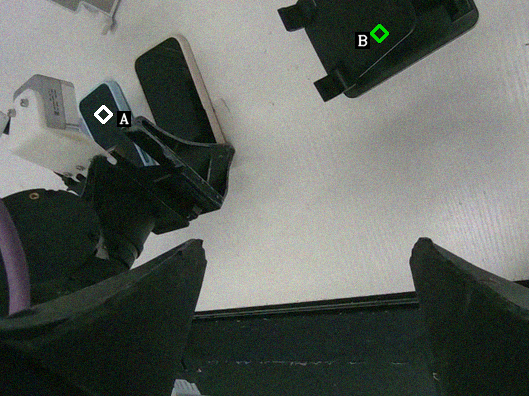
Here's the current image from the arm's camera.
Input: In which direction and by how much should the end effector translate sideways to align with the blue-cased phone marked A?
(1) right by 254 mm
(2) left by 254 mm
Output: 2
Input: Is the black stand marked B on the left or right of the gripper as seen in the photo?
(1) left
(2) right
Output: 2
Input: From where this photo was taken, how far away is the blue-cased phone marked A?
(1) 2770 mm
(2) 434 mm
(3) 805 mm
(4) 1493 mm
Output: 2
